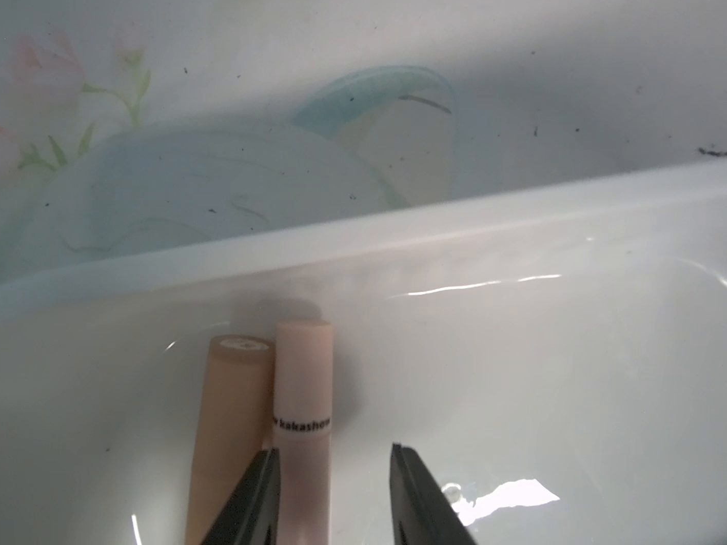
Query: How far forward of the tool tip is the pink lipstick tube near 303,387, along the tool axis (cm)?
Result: 1.5 centimeters ahead.
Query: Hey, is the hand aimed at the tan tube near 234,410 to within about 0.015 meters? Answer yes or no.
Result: No
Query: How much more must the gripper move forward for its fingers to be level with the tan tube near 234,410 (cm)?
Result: Around 1.1 centimeters to go.
